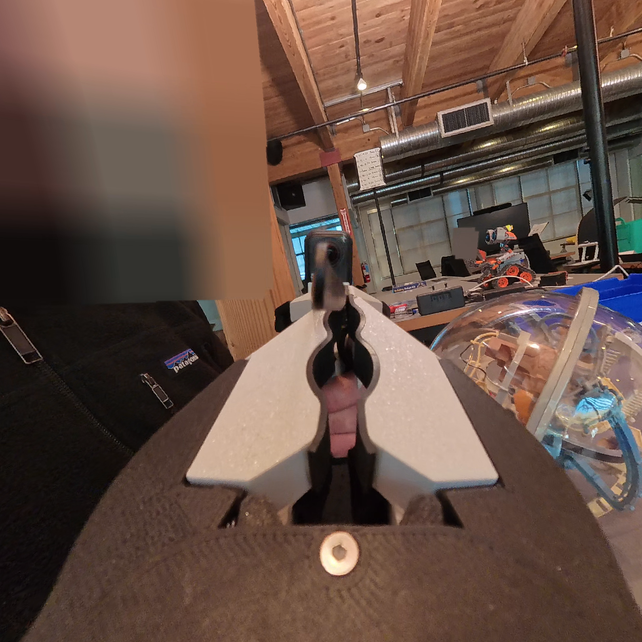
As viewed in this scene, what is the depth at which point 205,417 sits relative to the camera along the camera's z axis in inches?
3.06

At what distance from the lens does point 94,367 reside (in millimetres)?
267

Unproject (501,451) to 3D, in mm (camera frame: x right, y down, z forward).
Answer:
(39, 28, 66)

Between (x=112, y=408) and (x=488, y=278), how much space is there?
44.19 inches

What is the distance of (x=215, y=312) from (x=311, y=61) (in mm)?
3707

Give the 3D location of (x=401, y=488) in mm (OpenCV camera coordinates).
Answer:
(18, 36, 67)

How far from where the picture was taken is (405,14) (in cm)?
328.0

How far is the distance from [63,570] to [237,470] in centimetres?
2.8

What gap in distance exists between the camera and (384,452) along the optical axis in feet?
0.221

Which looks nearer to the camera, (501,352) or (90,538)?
(90,538)

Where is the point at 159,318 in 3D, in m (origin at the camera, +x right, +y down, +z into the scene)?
(-0.165, -0.001, 0.352)

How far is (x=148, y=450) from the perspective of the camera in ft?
0.233

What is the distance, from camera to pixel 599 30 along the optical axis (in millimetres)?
3996

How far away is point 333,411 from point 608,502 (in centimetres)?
17.9

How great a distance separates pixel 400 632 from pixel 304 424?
0.133 feet

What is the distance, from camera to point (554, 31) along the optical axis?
3.899 metres

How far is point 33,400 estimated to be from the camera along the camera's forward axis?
223mm

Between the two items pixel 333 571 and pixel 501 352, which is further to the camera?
pixel 501 352

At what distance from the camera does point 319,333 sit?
0.106 m

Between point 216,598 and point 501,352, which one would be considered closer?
point 216,598
